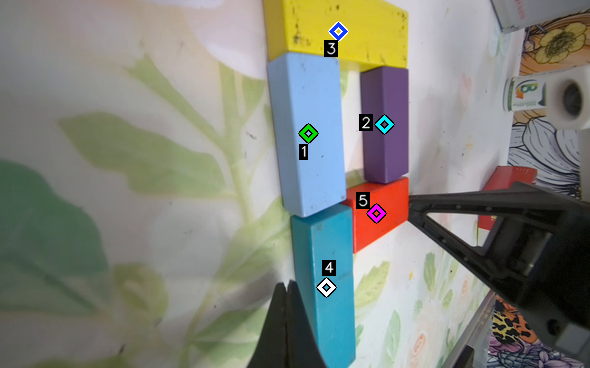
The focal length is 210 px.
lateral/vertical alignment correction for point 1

right by 0.3 inches, then up by 2.5 inches

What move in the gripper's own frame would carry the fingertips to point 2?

right by 2.1 inches, then up by 2.4 inches, then forward by 2.2 inches

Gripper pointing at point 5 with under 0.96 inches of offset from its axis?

no

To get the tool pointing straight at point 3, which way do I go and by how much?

right by 0.8 inches, then up by 4.0 inches

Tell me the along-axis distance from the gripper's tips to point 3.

1.7 inches

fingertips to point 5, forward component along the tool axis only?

1.5 inches

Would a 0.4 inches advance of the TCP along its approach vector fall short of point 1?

yes

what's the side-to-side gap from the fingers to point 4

right by 0.7 inches

